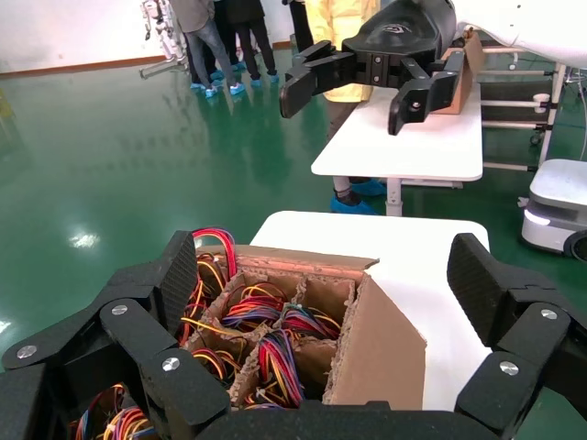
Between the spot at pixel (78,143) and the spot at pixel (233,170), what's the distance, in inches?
Estimated: 78.9 inches.
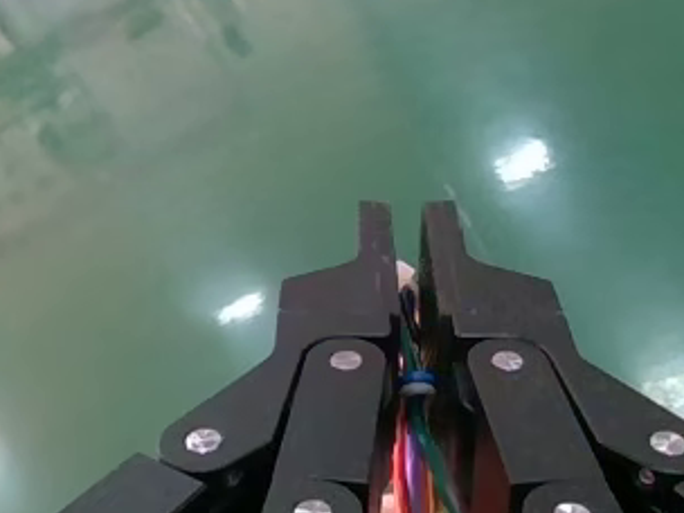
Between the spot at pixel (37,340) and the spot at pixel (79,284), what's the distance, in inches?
Estimated: 7.5 inches.
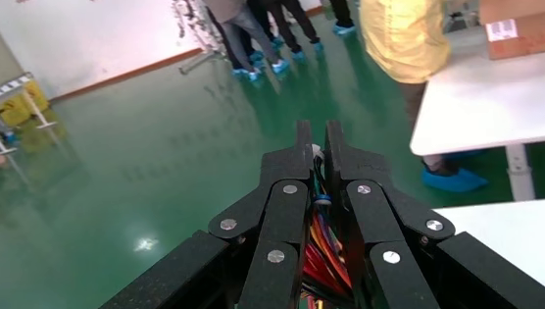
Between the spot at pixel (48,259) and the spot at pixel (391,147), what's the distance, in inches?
Estimated: 101.6 inches.
